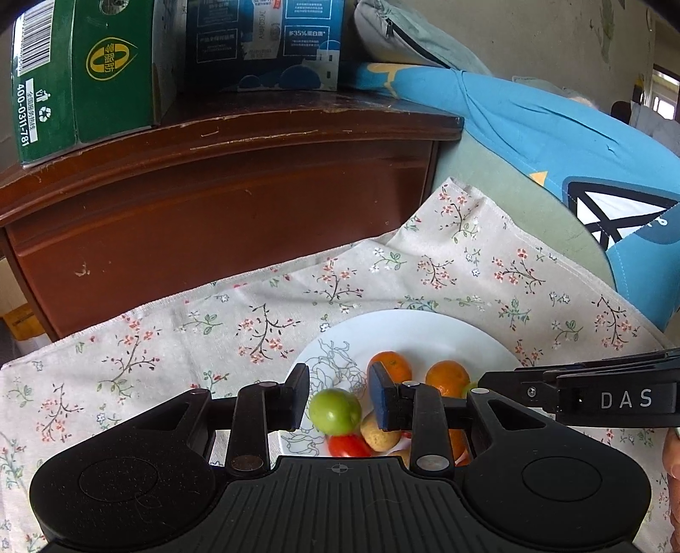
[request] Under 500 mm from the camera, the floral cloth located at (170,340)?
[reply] yes
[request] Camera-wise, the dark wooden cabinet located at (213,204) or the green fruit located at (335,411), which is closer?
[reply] The green fruit, I think.
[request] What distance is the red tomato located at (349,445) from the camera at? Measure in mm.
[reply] It's 175 mm away.
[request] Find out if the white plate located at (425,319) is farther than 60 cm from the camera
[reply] no
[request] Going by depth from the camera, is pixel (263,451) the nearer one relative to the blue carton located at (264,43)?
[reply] yes
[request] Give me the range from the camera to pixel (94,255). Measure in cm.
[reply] 20.1 cm or so.
